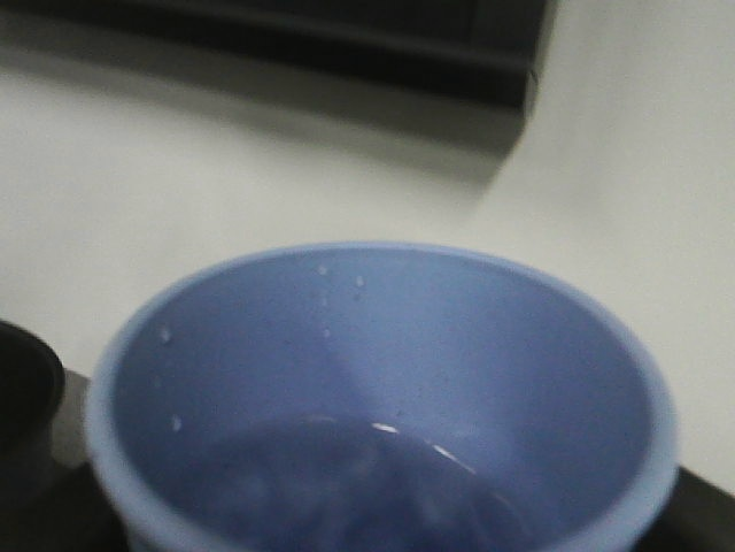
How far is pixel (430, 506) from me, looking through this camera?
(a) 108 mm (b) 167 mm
(a) 108 mm

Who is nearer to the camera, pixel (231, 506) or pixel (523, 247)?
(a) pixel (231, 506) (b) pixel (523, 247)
(a) pixel (231, 506)

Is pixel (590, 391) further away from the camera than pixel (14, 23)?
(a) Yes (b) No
(b) No

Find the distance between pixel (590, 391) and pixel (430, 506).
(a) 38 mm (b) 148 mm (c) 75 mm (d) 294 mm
(a) 38 mm

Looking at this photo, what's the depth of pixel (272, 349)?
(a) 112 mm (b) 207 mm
(a) 112 mm

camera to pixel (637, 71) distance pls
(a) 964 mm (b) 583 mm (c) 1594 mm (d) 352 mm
(d) 352 mm

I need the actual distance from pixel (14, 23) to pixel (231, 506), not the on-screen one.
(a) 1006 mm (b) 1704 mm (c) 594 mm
(c) 594 mm

